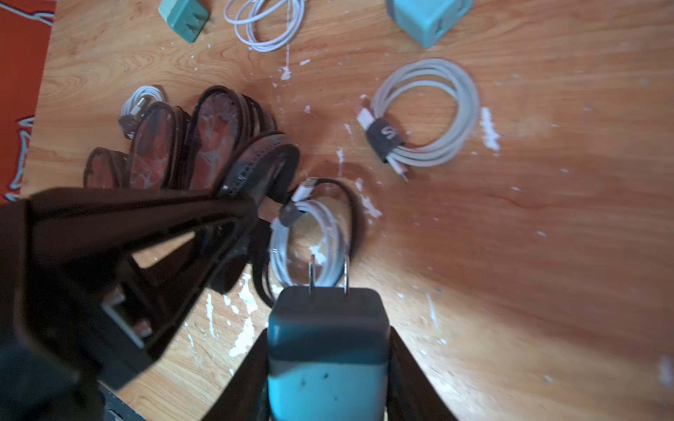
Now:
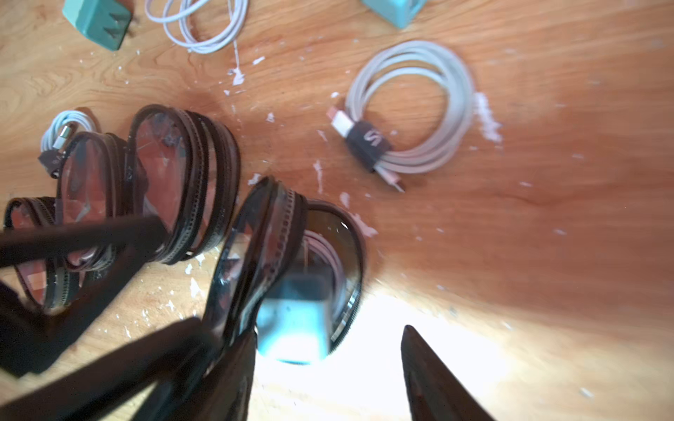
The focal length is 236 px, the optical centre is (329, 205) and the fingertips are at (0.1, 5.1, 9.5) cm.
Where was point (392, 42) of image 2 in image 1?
[416, 59]
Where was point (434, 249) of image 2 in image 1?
[429, 235]
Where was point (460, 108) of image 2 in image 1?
[466, 118]
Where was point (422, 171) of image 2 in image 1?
[426, 165]
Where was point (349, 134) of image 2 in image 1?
[369, 128]
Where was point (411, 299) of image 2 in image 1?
[404, 276]
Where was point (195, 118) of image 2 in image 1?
[248, 101]
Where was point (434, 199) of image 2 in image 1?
[435, 192]
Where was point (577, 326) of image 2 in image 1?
[547, 318]
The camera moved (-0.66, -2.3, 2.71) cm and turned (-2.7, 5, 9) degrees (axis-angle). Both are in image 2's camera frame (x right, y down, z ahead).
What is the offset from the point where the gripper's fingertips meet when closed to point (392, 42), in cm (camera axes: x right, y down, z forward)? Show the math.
In image 1: (416, 59)
Lens distortion: small, but non-square pixels can throw off triangulation
Depth by eye ≈ 15.0 cm
Right of the camera ≈ 4.0 cm
Down from the camera ≈ -9.6 cm
From the fingertips = (right, down, depth) − fingertips = (4.0, -9.6, 15.0) − (0.1, 5.1, 9.5) = (3.9, -14.7, 5.5) cm
Between the fingers? no
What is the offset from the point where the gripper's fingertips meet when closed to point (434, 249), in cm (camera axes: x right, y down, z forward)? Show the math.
In image 1: (429, 235)
Lens distortion: small
With the camera's turn undone = (429, 235) rotated by (2.7, -5, -9) degrees = (408, 209)
Parallax in y = 209 − 249 = -40 px
Pixels from centre = 209 − 205 = 4 px
Depth = (focal length × move down − pixels from centre × move ahead) ÷ parallax = (236 × (-2.3) − 4 × 2.71) ÷ (-40) = (-542.8 − 10.84) ÷ (-40) = -553.64 ÷ (-40) = 13.8 cm
Right of the camera ≈ 6.1 cm
Down from the camera ≈ 2.4 cm
From the fingertips = (right, down, depth) − fingertips = (6.1, 2.4, 13.8) − (0.1, 5.1, 9.5) = (6.0, -2.7, 4.3) cm
Between the fingers? no
